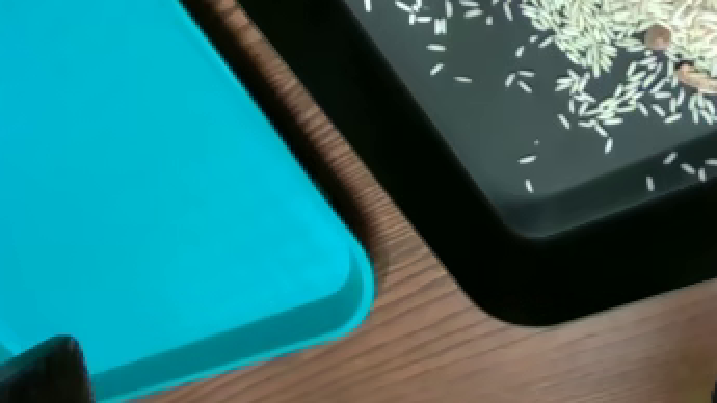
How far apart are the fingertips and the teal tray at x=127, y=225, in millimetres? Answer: 281
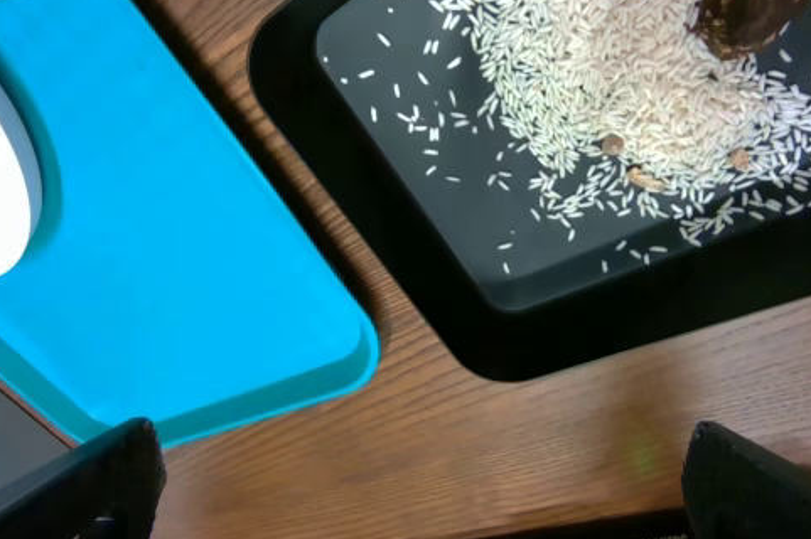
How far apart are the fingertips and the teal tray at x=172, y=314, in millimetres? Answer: 290
